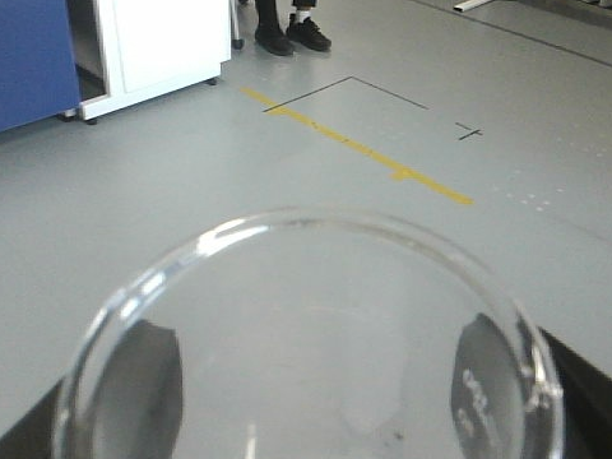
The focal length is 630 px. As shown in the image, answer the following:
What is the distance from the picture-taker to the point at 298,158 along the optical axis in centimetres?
221.5

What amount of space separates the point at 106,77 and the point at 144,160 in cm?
37.8

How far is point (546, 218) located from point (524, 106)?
2.714 feet

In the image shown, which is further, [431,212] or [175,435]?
[431,212]

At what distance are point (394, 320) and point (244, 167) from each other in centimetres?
205.8

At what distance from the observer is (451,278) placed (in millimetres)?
109

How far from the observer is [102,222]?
1.864 metres

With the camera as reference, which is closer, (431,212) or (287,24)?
(431,212)

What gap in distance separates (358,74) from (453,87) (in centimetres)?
42.7

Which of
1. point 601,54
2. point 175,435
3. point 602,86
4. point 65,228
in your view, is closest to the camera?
point 175,435

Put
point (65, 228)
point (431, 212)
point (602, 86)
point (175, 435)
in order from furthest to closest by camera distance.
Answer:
point (602, 86) → point (431, 212) → point (65, 228) → point (175, 435)

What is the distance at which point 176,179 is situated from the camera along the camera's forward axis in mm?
2069

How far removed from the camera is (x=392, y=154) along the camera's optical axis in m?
2.276

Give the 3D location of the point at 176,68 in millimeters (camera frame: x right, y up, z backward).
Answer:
(-505, 631, -2453)

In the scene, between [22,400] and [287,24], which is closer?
[22,400]

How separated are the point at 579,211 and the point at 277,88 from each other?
130.4cm

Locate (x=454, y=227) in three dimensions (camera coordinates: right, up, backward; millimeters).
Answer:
(460, 6, -1943)

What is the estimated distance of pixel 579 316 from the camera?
166.7 cm

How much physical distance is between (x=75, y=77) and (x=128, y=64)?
20.1 centimetres

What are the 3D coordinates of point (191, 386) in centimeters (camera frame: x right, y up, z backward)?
(-2.0, -2.8, -11.5)

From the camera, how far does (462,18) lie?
3531 millimetres

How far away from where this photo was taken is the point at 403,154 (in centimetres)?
228.1

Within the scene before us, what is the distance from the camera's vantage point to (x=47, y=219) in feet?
6.102
